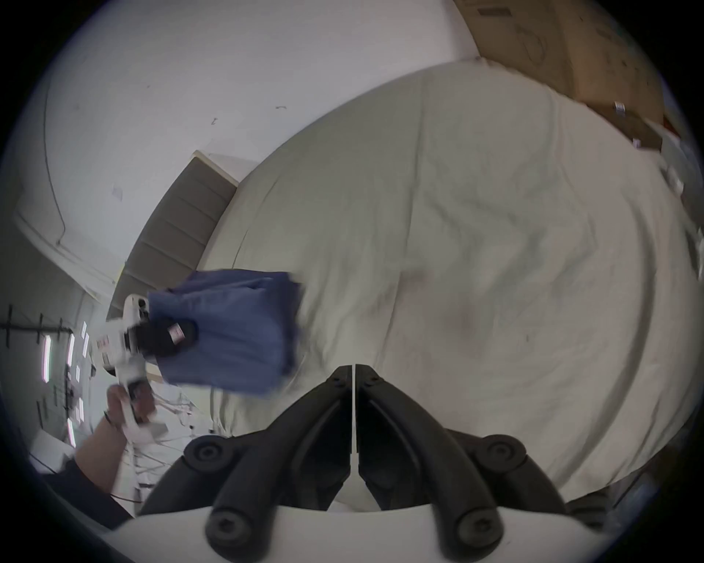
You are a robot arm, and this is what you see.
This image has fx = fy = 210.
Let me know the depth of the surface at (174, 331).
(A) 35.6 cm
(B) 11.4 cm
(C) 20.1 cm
C

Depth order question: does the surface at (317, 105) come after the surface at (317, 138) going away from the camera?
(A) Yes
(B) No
A

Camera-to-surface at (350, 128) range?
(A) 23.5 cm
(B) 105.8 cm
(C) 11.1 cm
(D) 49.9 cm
D

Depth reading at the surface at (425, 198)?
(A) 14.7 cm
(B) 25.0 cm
B

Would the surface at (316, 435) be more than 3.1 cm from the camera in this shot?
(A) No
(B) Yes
B

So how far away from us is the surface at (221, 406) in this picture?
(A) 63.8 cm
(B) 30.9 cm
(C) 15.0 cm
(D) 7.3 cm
B

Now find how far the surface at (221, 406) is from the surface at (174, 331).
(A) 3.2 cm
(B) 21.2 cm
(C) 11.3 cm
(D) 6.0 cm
B

